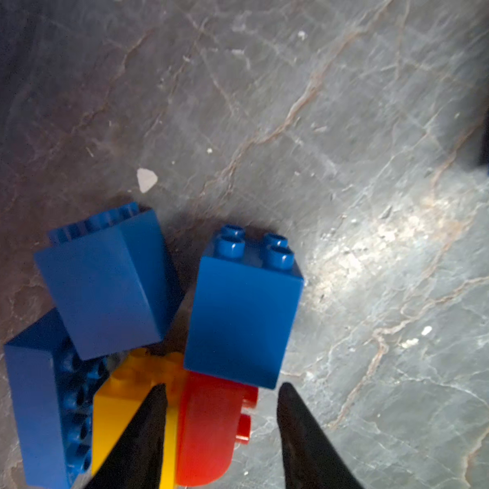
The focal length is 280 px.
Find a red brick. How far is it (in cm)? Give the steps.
Position in the image: (206, 432)
Edges: (177, 426), (245, 442)
Apparent size = sqrt((245 - 177)^2 + (442 - 426)^2) = 70 px
Actual size ≈ 2.6 cm
Distance from the camera = focal length * actual size / apparent size = 280 * 2.6 / 70 = 10.4 cm
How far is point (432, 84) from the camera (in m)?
0.092
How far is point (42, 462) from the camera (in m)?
0.112
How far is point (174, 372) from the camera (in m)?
0.112
